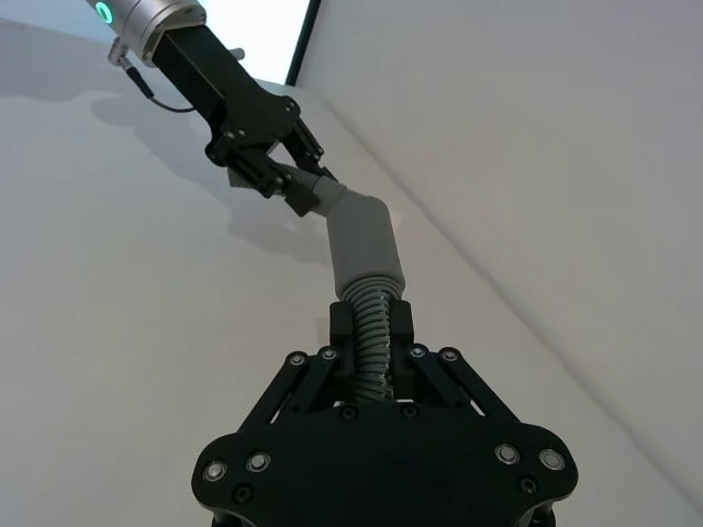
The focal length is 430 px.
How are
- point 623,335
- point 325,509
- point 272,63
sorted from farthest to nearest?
point 272,63, point 623,335, point 325,509

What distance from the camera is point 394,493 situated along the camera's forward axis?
0.326 ft

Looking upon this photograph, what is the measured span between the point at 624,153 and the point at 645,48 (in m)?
0.100

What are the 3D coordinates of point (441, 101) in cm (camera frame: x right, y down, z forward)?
(13.5, -25.0, 66.5)

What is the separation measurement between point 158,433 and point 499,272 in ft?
1.535

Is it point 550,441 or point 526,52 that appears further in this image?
point 526,52

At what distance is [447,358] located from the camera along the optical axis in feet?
0.483

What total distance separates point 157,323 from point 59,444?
0.096 metres

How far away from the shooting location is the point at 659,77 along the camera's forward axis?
411 millimetres

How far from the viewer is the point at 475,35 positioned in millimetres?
602

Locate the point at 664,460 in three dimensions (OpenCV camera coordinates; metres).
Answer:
(0.294, 0.187, 0.405)

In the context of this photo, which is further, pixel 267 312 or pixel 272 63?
pixel 272 63

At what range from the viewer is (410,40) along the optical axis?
2.340ft

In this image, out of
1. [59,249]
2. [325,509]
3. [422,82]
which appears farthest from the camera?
[422,82]

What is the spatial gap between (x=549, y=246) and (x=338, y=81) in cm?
59.4

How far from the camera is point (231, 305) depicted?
341 mm

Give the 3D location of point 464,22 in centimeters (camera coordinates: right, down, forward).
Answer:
(15.9, -34.8, 61.7)

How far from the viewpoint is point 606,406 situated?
451 mm

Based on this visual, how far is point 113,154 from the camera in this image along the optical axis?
441 mm

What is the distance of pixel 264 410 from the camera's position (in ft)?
0.431

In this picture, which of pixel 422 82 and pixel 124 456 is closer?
pixel 124 456

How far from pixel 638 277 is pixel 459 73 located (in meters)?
0.377

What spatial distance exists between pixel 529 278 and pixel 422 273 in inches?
5.53
